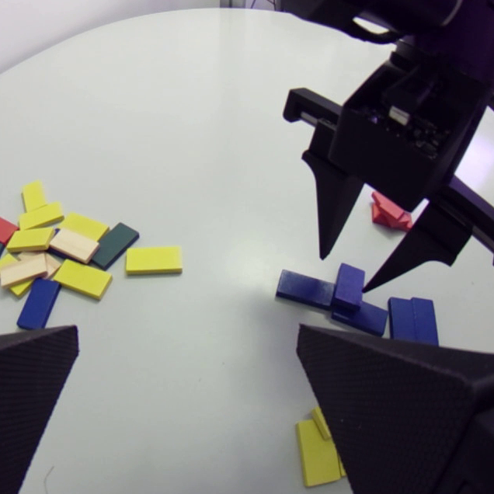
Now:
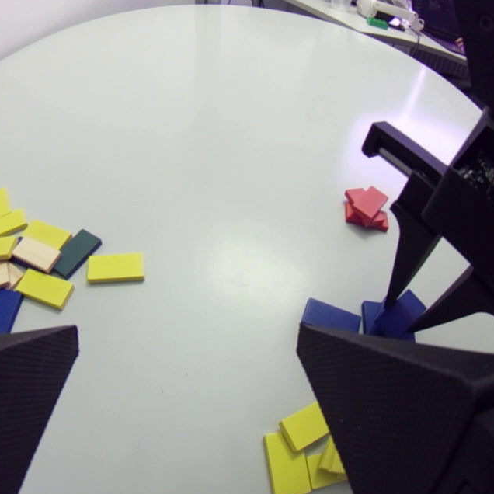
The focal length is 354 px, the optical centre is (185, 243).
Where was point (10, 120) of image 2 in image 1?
[42, 116]
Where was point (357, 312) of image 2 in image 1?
[385, 308]
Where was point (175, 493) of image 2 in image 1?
[210, 479]
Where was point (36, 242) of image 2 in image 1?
[74, 234]
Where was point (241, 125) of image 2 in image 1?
[271, 127]
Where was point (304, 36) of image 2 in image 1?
[328, 42]
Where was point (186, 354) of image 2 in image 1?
[222, 344]
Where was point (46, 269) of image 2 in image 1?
[85, 259]
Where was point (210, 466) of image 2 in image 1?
[245, 452]
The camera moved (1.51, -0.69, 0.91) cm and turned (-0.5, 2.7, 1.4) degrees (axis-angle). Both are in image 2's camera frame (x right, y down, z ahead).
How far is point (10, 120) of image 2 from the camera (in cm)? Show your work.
Same point in image 1: (42, 116)
Lens distortion: too large to triangulate
Estimated depth: about 40.9 cm
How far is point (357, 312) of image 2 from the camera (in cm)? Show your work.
Same point in image 1: (385, 308)
Lens distortion: too large to triangulate
Estimated depth: about 23.4 cm
